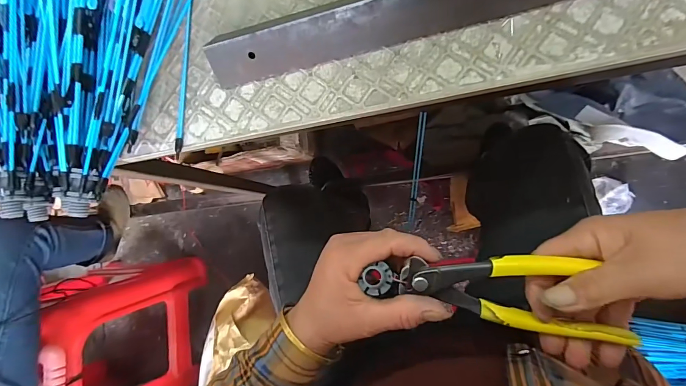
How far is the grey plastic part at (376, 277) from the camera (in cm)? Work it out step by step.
Endpoints: (358, 280), (394, 280)
True size: about 2.5 cm
Apparent size = 394 - 358 = 36 px
Focal length: about 360 px
Depth = focal length * true size / apparent size = 360 * 2.5 / 36 = 25.0 cm
